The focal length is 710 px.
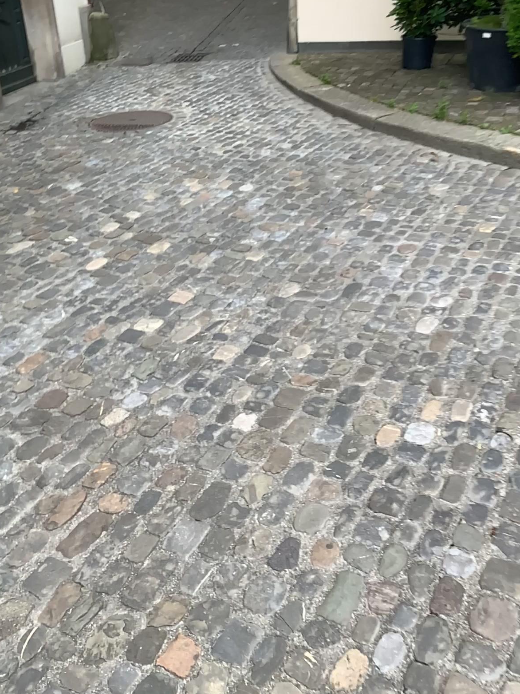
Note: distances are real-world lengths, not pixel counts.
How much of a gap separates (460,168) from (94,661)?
3740 millimetres

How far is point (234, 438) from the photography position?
2.29 m

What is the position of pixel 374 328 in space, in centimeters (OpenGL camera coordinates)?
(45, 7, -281)

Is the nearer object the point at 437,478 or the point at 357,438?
the point at 437,478

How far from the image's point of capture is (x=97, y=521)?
200cm

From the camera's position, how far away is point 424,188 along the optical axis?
415 cm

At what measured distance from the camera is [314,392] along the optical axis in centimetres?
248

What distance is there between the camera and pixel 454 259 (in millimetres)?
3332

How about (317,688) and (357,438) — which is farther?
(357,438)

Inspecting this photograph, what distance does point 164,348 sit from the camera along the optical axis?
2.78 metres

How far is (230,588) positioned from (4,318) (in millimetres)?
1809

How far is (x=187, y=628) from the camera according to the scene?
5.55ft

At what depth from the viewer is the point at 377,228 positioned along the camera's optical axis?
12.2ft

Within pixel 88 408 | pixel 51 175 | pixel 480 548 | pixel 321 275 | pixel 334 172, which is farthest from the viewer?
pixel 51 175

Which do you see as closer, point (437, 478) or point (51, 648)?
point (51, 648)

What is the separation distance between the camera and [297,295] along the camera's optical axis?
3106 mm

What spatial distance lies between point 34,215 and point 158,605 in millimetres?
3049

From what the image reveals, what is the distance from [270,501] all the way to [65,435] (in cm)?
75

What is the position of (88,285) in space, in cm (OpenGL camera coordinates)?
(-80, 29, -329)

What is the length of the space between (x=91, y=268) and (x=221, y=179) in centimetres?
133

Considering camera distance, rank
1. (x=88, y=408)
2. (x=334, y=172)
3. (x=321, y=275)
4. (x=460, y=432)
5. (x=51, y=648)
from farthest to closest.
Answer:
(x=334, y=172), (x=321, y=275), (x=88, y=408), (x=460, y=432), (x=51, y=648)

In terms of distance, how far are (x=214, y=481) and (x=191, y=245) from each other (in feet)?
5.87

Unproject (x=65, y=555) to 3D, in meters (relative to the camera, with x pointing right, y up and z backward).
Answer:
(-0.51, -0.55, -1.90)
